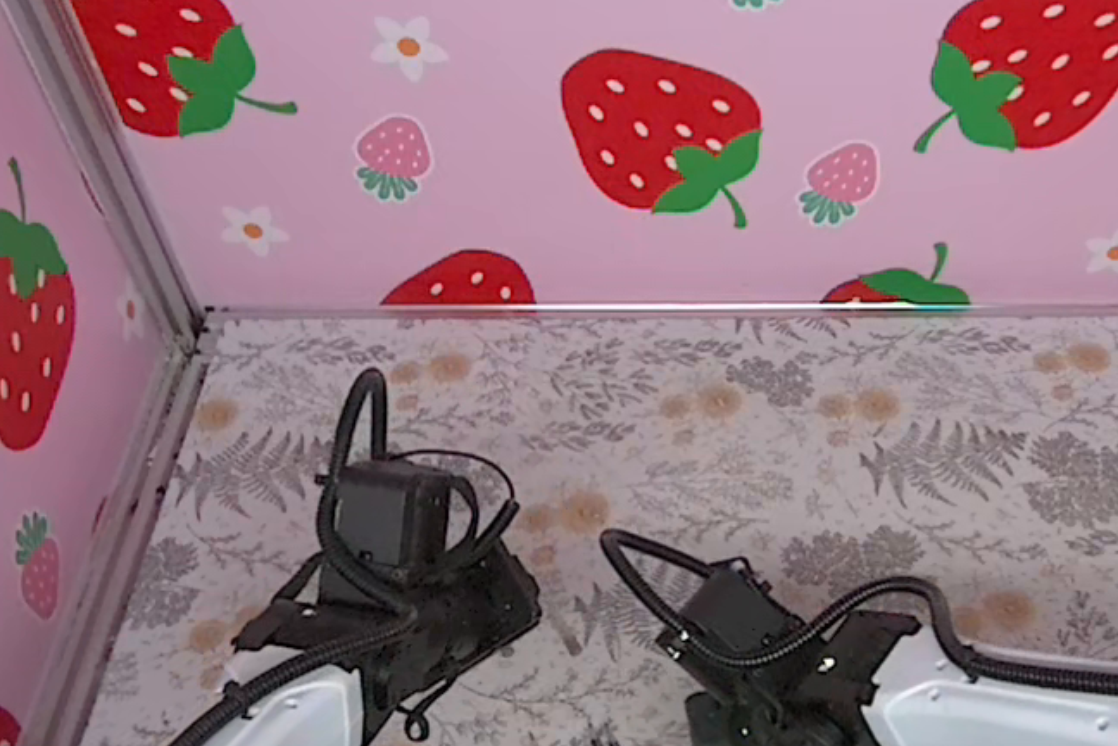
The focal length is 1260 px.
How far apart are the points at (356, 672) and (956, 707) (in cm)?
29.3
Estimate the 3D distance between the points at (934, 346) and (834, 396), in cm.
12.0
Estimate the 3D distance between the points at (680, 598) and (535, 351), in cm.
31.5
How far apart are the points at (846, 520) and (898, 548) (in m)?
0.052
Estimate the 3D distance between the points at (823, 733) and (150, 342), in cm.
88.1
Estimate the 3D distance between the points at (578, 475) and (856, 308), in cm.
34.8
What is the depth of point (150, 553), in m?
1.067
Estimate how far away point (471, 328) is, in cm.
123.4
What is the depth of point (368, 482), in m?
0.692
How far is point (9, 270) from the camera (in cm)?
99.4
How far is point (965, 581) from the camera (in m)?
1.049
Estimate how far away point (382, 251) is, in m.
1.213
